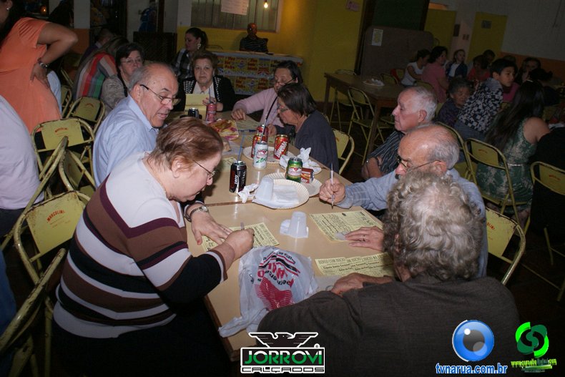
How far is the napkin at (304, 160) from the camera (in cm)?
208.6
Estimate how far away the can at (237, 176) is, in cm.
174.0
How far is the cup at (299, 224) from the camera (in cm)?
142.0
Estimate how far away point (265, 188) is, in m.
1.657
